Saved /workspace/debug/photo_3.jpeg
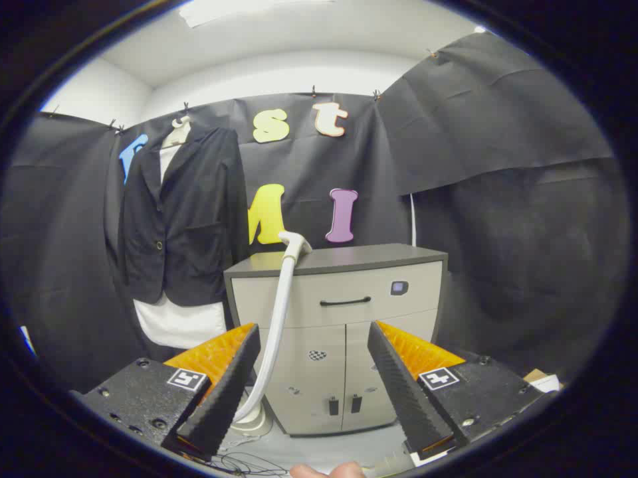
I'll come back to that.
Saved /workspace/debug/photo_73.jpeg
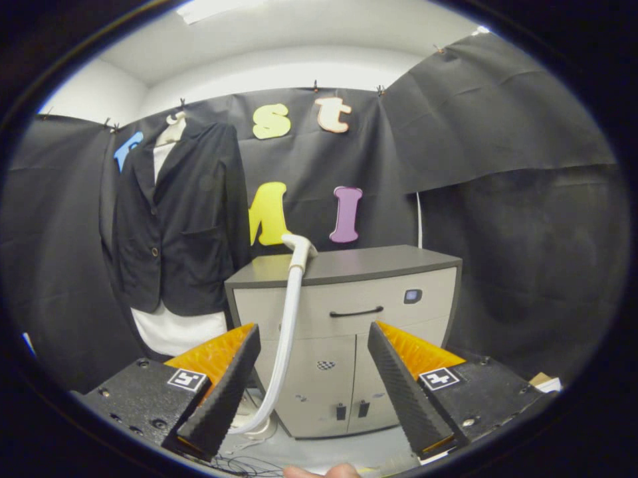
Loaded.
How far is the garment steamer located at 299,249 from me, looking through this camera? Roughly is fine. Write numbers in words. four hundred seventy-one millimetres
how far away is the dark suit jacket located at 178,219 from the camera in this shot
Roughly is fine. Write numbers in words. four hundred forty-five millimetres
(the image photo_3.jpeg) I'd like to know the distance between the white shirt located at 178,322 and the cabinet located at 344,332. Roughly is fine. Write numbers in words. four hundred fifty millimetres
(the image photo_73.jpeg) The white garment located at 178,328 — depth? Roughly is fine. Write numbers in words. four hundred twenty-one millimetres
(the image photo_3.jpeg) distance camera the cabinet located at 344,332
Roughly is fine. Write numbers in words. four hundred fifty-one millimetres
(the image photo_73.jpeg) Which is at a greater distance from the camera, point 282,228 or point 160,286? point 282,228
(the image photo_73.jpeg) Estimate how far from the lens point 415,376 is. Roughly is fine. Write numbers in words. sixty-nine millimetres
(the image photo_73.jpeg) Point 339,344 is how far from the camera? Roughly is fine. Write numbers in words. four hundred fourteen millimetres
